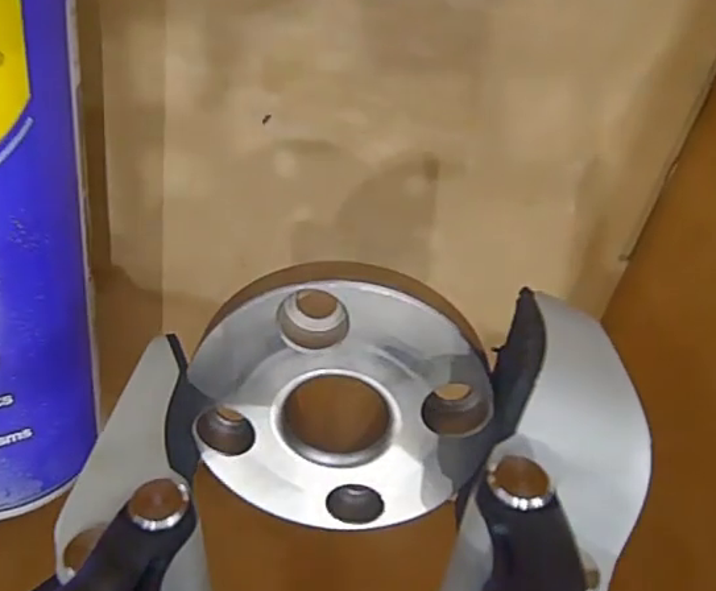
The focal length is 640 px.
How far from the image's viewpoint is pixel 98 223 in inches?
7.29

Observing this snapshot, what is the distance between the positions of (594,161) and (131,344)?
15.5cm

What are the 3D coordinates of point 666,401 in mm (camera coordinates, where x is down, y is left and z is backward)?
(29, -81, -172)

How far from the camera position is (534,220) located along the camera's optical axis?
189 millimetres

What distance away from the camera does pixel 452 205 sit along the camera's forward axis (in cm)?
18.5

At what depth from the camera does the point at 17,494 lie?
16.2cm

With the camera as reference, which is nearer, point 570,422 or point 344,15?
point 570,422

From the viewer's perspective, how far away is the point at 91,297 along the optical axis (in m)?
0.166

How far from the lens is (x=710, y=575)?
0.481ft

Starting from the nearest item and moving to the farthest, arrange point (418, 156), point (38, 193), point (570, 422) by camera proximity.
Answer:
point (570, 422), point (38, 193), point (418, 156)

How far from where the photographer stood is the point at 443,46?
0.537 feet

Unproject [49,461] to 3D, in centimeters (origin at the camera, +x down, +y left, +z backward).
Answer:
(4.5, 8.6, -16.4)

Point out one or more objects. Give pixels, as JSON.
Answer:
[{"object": "metal flange", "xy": [339, 422]}]

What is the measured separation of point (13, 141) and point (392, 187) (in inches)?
3.85

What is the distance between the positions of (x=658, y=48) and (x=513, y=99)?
0.122 feet

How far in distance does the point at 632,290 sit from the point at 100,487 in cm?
16.2

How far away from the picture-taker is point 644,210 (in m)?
0.188

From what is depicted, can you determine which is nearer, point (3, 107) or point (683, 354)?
point (3, 107)
